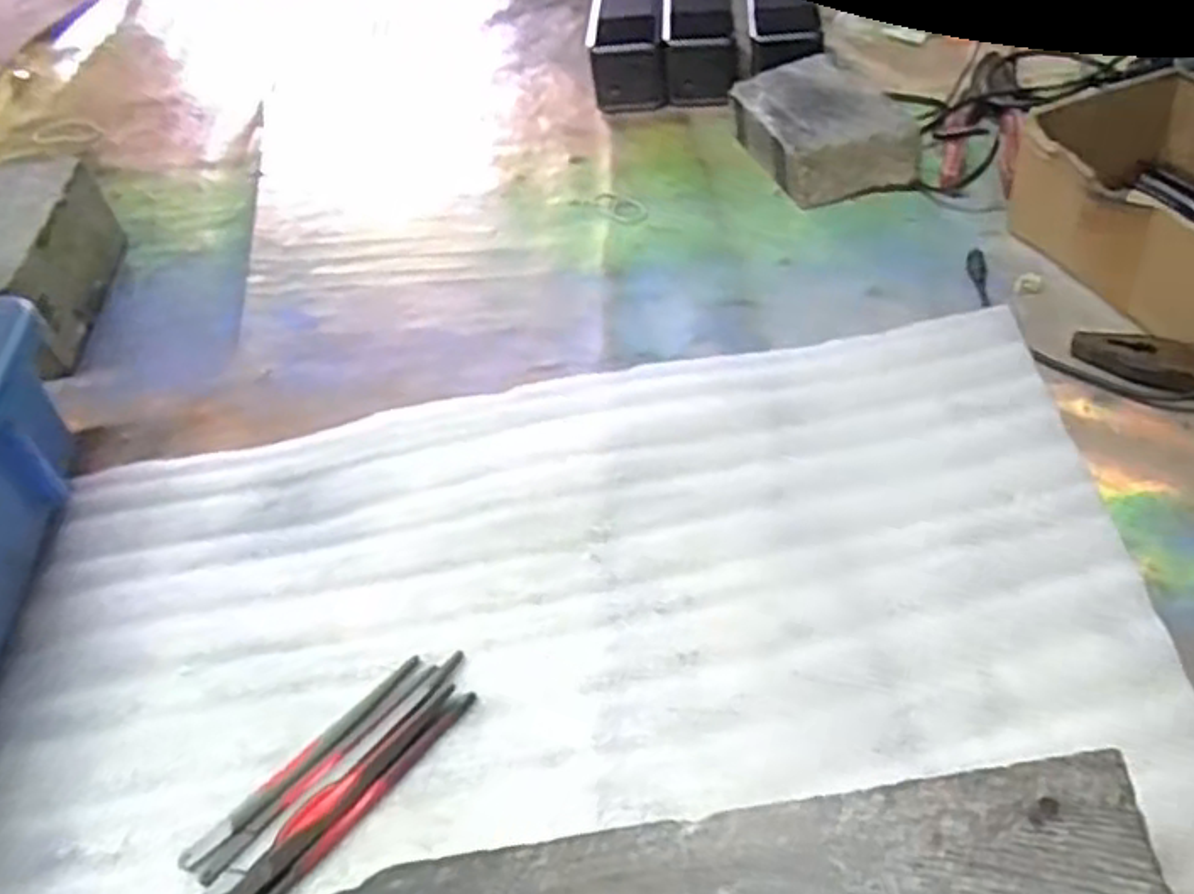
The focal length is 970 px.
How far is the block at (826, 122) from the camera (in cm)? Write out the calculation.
Opposite edges: (743, 148), (908, 110)
True size ≈ 11.3 cm
Size in the image = √((908 - 743)² + (148 - 110)²) = 169 px
Distance = focal length × true size / size in the image = 970 × 11.3 / 169 = 64.9 cm
